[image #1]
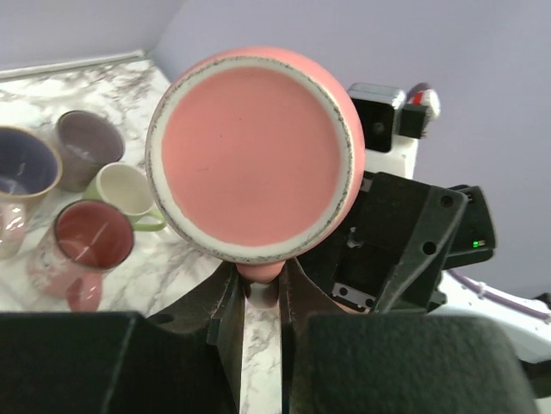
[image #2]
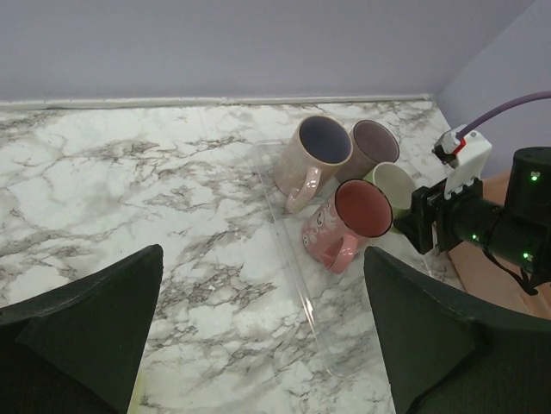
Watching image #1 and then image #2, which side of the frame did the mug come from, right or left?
left
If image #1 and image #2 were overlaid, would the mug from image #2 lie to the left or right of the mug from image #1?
right
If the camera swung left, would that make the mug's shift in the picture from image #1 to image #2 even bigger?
yes
